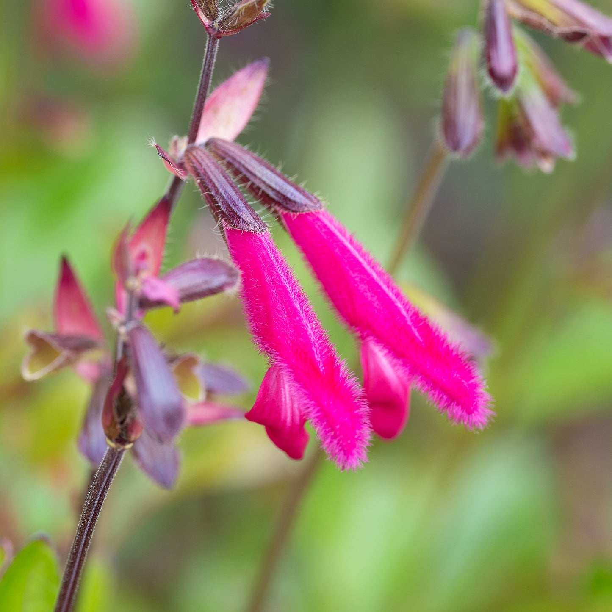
Give me the range from the camera to the spot at (472, 108). Answer in cm.

19.4

Checking: how far is the spot at (237, 286) from the salvia buchananii flower at pixel (285, 332)? Answer in cm.

0.9

How long would a straight line from the spot at (126, 416) to the spot at (472, 108) be? Answer in cm.

8.5

The salvia buchananii flower at pixel (285, 332) — depth? Answer in cm.

15.0

Would you say the spot at (356, 274) lies more than 40 centimetres from where the camera is?

Nope.

I want to know how far the spot at (237, 286) is from the camera. Answer in cm.

15.2

What's the range from the camera to the spot at (126, 416)? Answer in cm.

14.3

